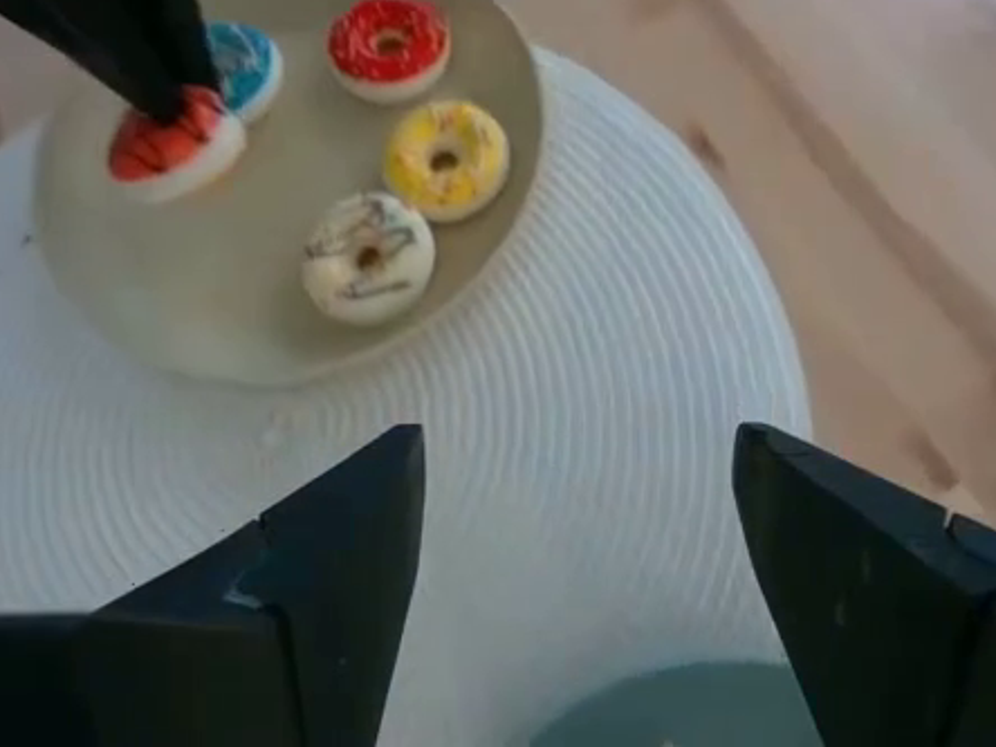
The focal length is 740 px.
- Would nudging the yellow donut @ 447,155 rightward in the camera's view give it more room from the blue mini donut @ 243,48?
- yes
- If one person said the yellow donut @ 447,155 is left of the blue mini donut @ 243,48 and another said the blue mini donut @ 243,48 is left of the yellow donut @ 447,155, which claim would be right, the second claim or the first claim?
- the second claim
